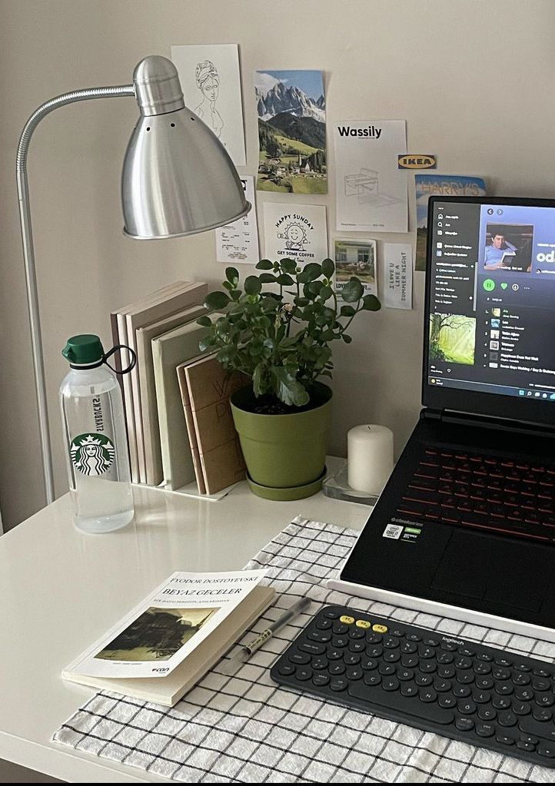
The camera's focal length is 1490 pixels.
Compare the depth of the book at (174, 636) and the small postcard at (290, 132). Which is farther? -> The small postcard
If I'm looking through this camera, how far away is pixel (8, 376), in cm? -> 208.2 centimetres
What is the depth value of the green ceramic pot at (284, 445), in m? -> 1.678 metres
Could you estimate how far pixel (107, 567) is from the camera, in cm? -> 158.0 centimetres
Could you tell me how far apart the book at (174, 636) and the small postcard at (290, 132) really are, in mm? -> 622 millimetres
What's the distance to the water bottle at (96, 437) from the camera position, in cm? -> 164.3 centimetres
